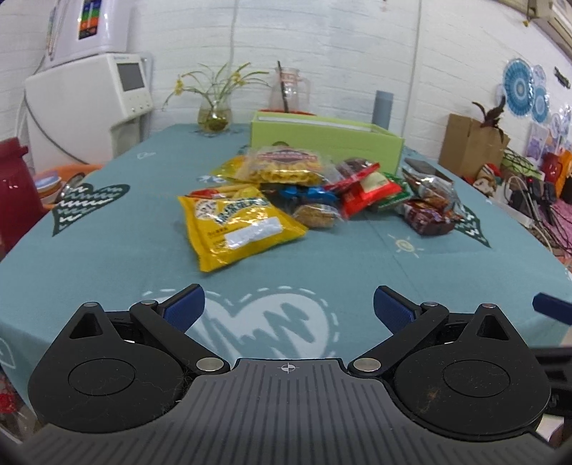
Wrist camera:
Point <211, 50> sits 75 centimeters from the camera.
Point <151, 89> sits 78 centimeters from the camera.
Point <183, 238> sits 27 centimeters from the camera.
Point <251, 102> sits 86 centimeters from the camera.
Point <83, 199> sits 33 centimeters from the camera.
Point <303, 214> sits 31 centimeters from the camera.
